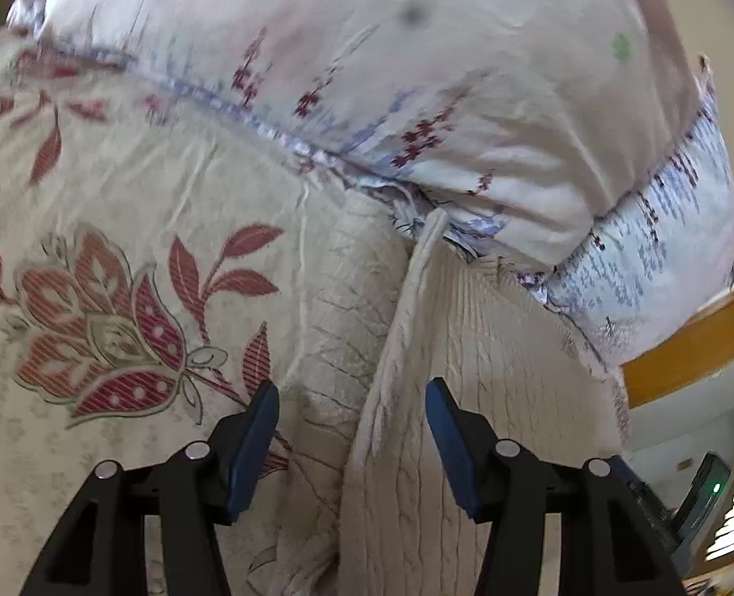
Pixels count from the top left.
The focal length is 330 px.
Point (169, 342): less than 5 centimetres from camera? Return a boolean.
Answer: false
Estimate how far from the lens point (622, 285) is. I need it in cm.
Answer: ~32.8 centimetres
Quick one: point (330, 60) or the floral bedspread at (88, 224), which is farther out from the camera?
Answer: point (330, 60)
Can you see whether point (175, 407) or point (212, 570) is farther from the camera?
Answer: point (175, 407)
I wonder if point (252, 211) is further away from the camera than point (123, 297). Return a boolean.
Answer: true
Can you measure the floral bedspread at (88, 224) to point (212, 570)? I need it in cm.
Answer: ~13.0 centimetres
